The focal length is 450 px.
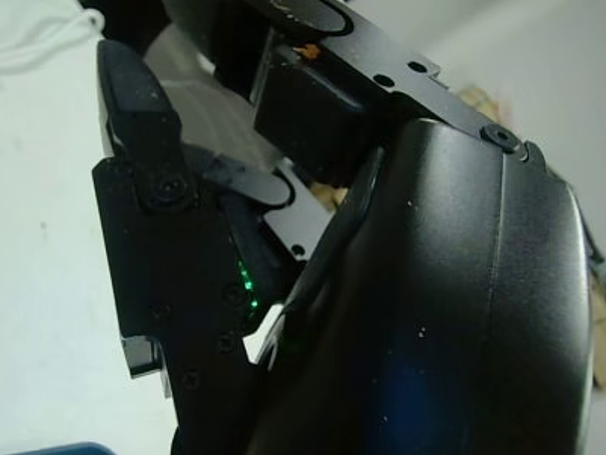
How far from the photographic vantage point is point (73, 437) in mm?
246

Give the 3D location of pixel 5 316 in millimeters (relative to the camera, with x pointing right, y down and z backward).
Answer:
(-168, 51, -244)

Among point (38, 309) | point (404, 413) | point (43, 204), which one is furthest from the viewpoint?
point (43, 204)

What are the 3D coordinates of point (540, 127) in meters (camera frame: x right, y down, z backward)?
(1.436, -0.607, -2.883)

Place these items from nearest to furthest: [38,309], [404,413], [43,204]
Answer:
[404,413], [38,309], [43,204]

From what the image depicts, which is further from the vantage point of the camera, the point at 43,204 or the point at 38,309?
the point at 43,204

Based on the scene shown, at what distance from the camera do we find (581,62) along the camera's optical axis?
2753 millimetres

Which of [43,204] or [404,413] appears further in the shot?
[43,204]

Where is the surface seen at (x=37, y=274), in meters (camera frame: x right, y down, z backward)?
(-0.168, 0.030, -0.274)

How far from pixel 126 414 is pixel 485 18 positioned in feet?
10.41

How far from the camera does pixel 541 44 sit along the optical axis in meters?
2.79

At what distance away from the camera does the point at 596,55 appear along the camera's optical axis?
272.5 cm

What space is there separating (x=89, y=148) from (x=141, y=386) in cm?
20.4

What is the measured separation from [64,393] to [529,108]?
3.14m

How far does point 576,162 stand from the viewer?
286.6cm

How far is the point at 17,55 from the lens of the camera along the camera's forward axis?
35.1cm

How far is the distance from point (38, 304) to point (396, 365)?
0.27 m

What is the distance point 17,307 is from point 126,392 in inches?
3.48

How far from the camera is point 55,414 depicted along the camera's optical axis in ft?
0.80

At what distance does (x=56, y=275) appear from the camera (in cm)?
28.7

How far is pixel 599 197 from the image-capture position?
2.87 meters

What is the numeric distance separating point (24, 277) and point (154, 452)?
0.14 metres
